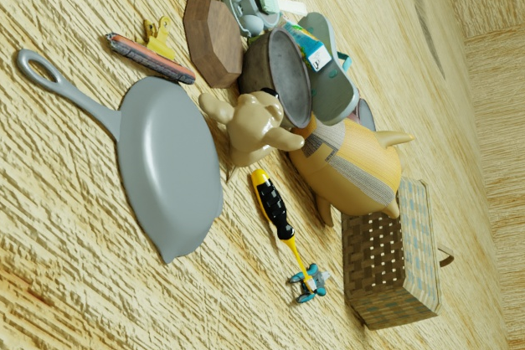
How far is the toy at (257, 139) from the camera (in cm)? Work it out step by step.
Edge pixels: (201, 94), (232, 175)
True size ~ 10.6 cm
Apparent size = sqrt((232 - 201)**2 + (175 - 94)**2) = 87 px
Focal length ~ 770 px
Distance = focal length * true size / apparent size = 770 * 10.6 / 87 = 93.8 cm
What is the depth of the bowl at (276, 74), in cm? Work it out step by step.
Edge pixels: (283, 29), (283, 126)
True size ~ 13.6 cm
Apparent size = 126 - 29 = 97 px
Distance = focal length * true size / apparent size = 770 * 13.6 / 97 = 108.0 cm
